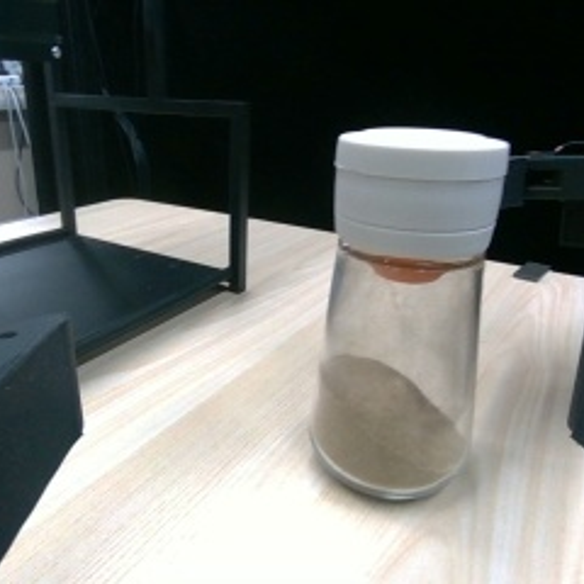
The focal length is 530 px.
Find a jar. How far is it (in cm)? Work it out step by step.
Location: (402, 317)
Opposite edges: (330, 303), (477, 322)
Apparent size = sqrt((477 - 330)^2 + (322 - 303)^2) = 148 px
True size ≈ 5.0 cm
Distance = focal length * true size / apparent size = 530 * 5.0 / 148 = 17.9 cm
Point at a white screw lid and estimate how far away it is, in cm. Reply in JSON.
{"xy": [422, 183], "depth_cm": 15.2}
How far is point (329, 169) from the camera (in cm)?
117.9
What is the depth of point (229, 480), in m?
0.218
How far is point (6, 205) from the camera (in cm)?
170.4
